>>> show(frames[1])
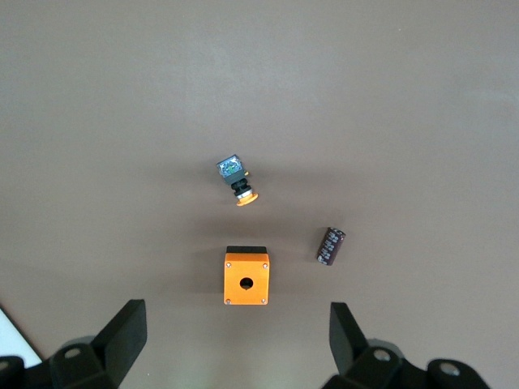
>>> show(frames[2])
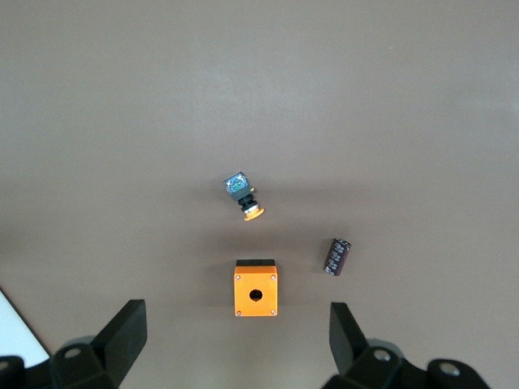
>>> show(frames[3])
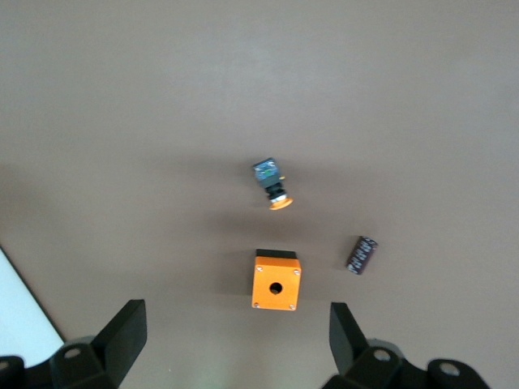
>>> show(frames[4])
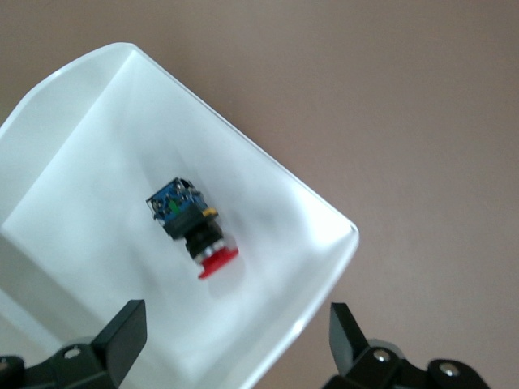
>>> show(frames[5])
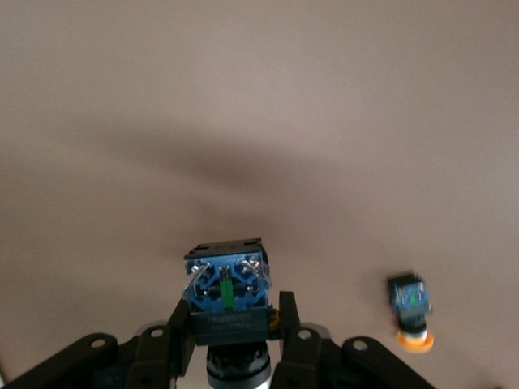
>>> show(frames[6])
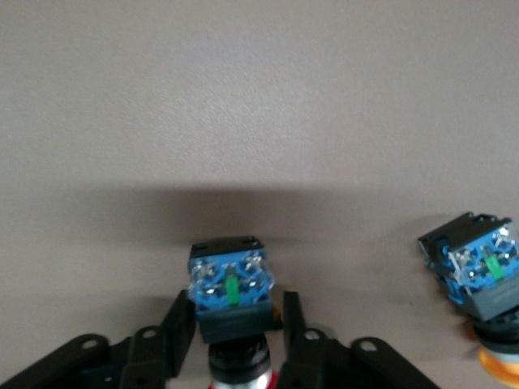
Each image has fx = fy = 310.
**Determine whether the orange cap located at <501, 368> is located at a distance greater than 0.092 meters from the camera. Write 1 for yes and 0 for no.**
1

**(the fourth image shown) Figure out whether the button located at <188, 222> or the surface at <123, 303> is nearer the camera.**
button located at <188, 222>

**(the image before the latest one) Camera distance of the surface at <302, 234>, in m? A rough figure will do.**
0.35

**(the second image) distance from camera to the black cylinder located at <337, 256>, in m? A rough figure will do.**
0.55

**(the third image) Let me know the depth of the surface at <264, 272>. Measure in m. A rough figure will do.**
0.50

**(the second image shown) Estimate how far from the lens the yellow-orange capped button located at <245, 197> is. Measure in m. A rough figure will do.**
0.53

